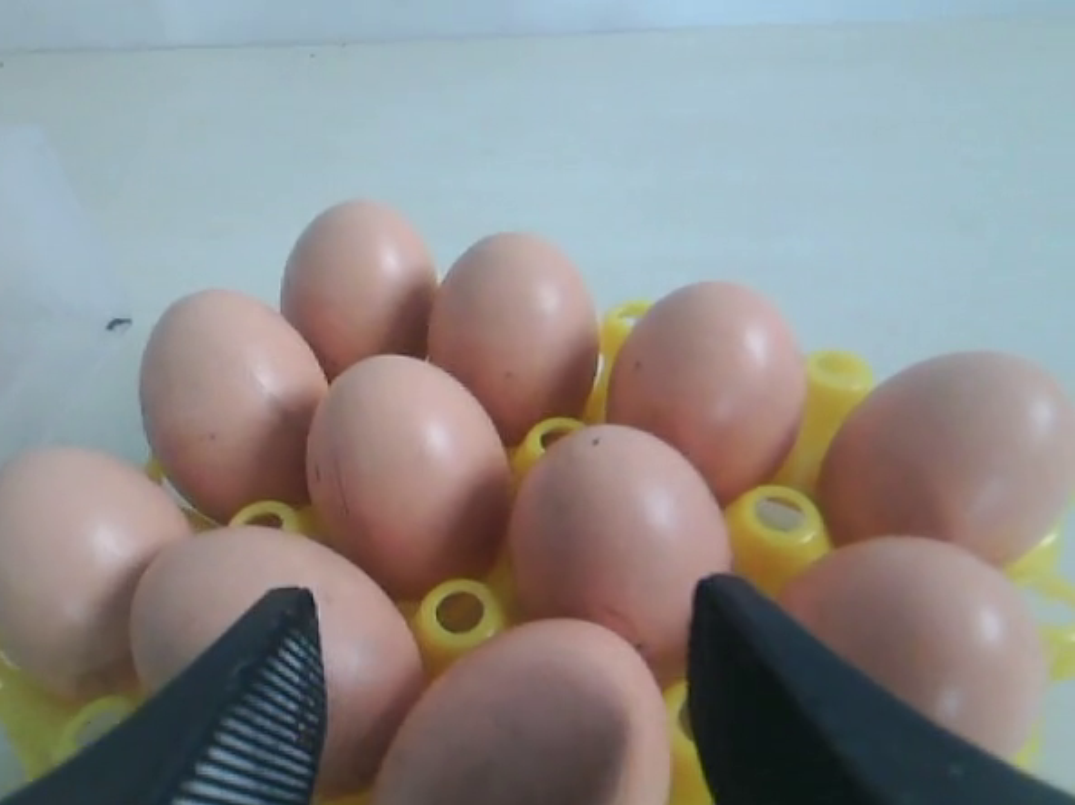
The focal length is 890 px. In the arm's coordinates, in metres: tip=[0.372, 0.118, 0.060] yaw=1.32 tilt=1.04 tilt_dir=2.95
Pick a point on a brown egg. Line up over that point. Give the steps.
Brown egg: pixel (525, 771)
Spot straight below the gripper: (512, 696)
Error right in the picture ~ 0.002 m
Error up in the picture ~ -0.011 m
Picture right, in the arm's axes = (cos(yaw), sin(yaw)) = (cos(1.32), sin(1.32)) = (0.248, 0.969)
Picture up, in the arm's axes = (-sin(yaw), cos(yaw)) = (-0.969, 0.248)
Move = error right * picture right + error up * picture up = 0.002 * (0.248, 0.969) + (-0.011) * (-0.969, 0.248) = (0.011, -0.001) m
Goal = tip + move = (0.372, 0.118) + (0.011, -0.001) = (0.383, 0.117) m
Distance to move = sqrt(0.011**2 + (-0.001)**2) = 0.011 m
Already lined up (within 0.02 m)? 0.011 < 0.02, so yes
